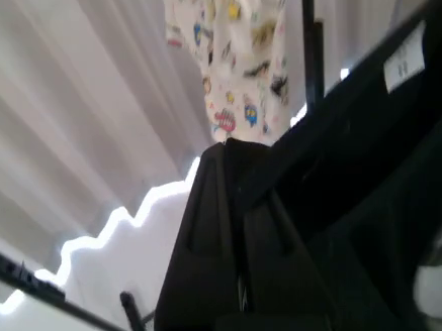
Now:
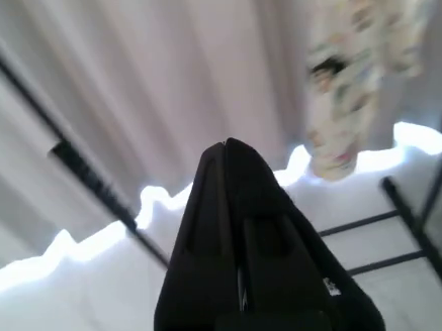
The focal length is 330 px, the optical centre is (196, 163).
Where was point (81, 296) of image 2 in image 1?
out of view
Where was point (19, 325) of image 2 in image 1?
out of view
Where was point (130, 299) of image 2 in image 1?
out of view
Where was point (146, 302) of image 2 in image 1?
out of view
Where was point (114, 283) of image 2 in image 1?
out of view
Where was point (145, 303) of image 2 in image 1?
out of view
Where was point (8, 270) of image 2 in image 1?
out of view
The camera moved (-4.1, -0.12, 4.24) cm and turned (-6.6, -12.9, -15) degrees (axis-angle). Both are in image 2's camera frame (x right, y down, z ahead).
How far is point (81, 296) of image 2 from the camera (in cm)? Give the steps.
Match in image 1: out of view, so can't triangulate
Depth by eye ~ 115.4 cm
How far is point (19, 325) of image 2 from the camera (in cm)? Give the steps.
Match in image 1: out of view, so can't triangulate
Depth by eye ~ 115.4 cm
